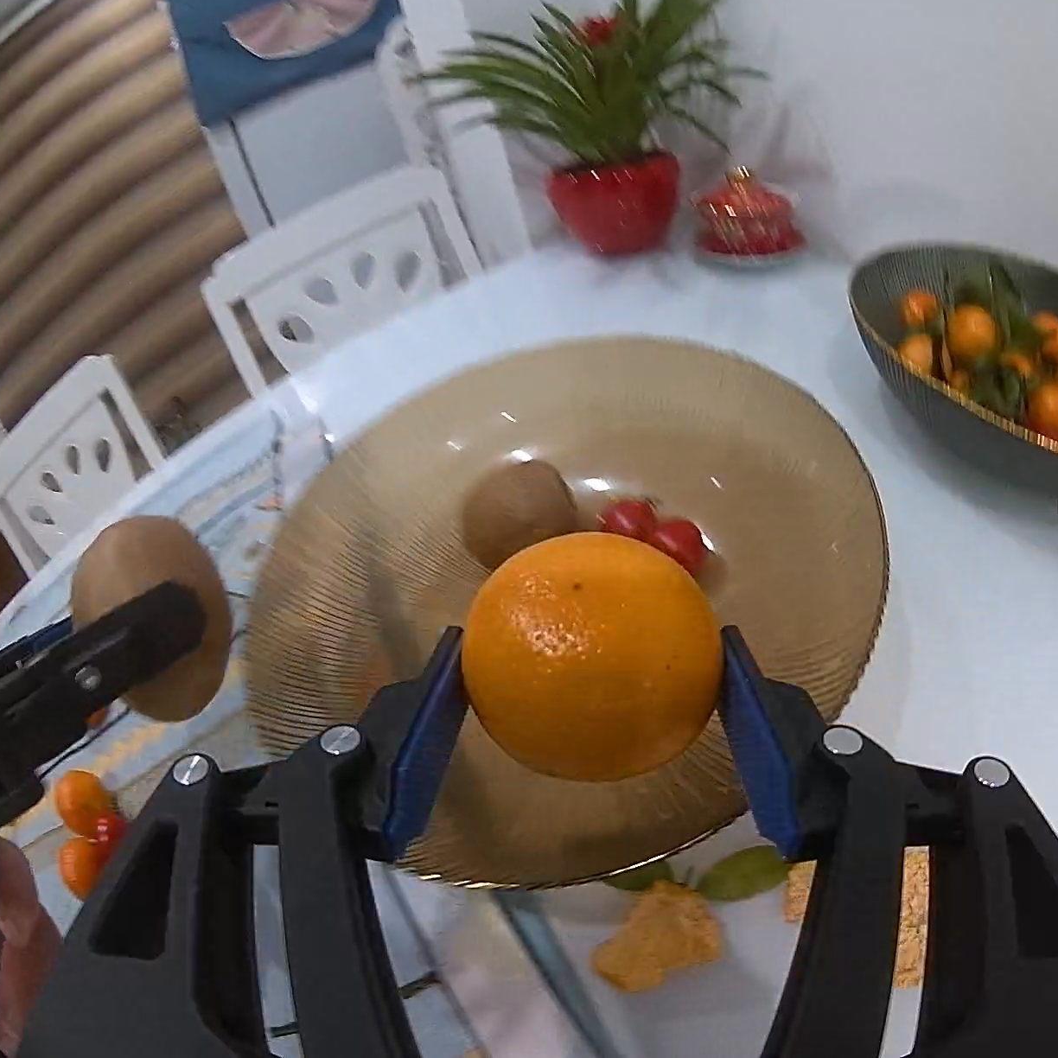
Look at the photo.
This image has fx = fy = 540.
Query: In a depth visualization where nearer surfaces are drawn brighter, which would appear darker, the orange at (x=590, y=638) or the red potted plant?
a. the orange
b. the red potted plant
Result: b.
Query: A hand reaching in from which edge of the photo is less likely to knock the dark bowl at (x=1018, y=455), left or right?
a. left
b. right
Result: a.
